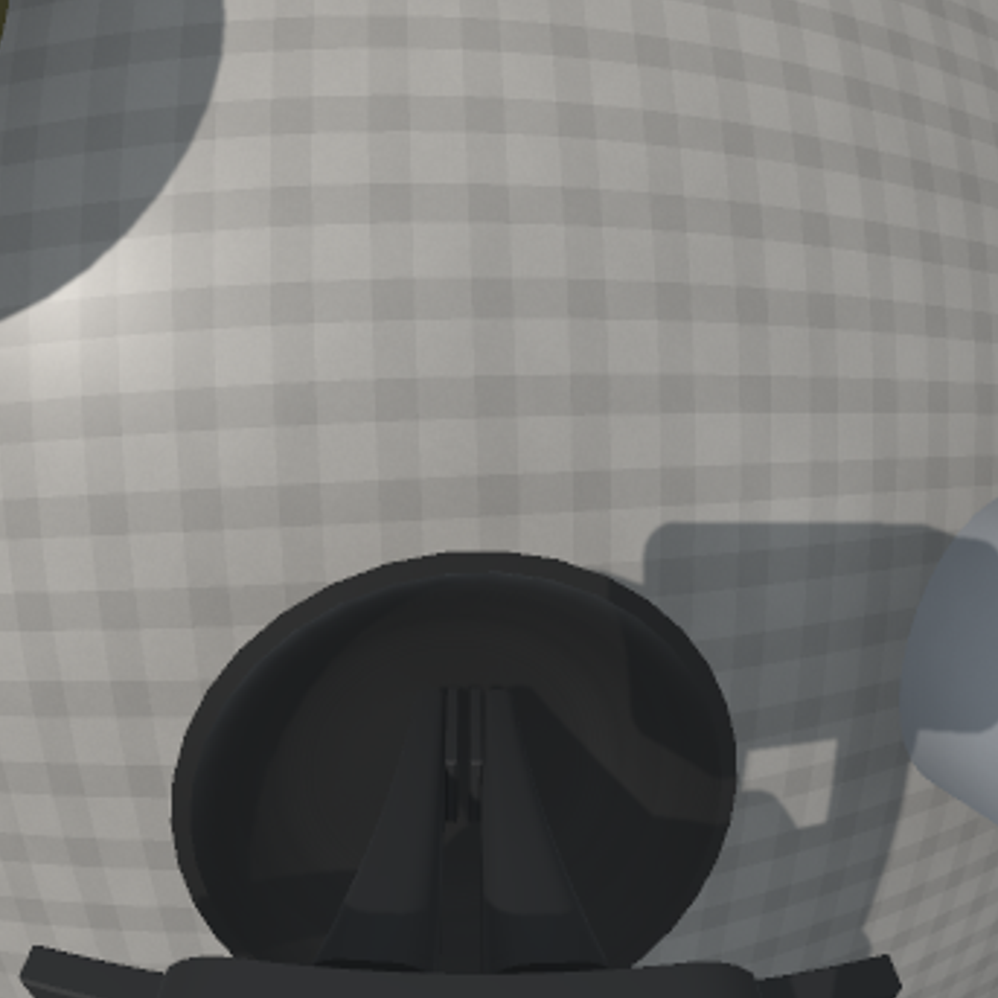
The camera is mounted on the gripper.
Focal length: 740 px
**Question:** lateral delta fingertips to the bowl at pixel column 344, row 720
1) left 2 cm
2) right 2 cm
**Answer:** 1

**Question:** The gripper should point straight at pixel column 426, row 548. How far must it move in each in-plane direction?
1) left 1 cm and down 2 cm
2) left 1 cm and up 2 cm
**Answer:** 2

**Question:** What's the straight-line gap from fingertip to pixel column 458, row 545?
1) 6 cm
2) 11 cm
3) 3 cm
**Answer:** 3

